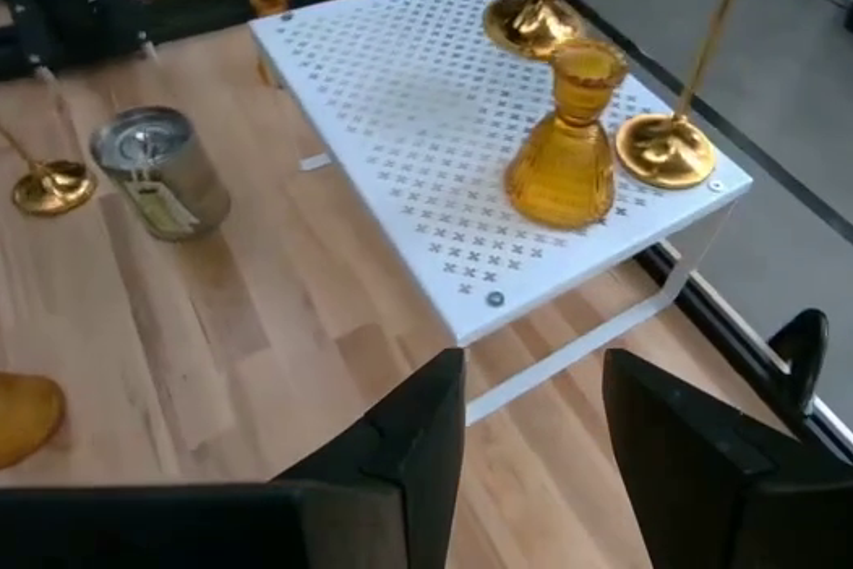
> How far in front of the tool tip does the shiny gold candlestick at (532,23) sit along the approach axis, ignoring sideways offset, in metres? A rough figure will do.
That'd be 0.25 m.
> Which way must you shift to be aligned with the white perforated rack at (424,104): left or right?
Should be left.
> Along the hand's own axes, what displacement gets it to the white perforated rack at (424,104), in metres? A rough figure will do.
The TCP reaches the white perforated rack at (424,104) after a tool-frame translation of 0.06 m to the left, 0.04 m up and 0.29 m forward.
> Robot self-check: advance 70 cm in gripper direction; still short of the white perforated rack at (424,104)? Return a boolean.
false
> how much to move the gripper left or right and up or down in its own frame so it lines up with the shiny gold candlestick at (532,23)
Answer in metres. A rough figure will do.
The gripper should go 0.01 m to the right and 0.09 m up.
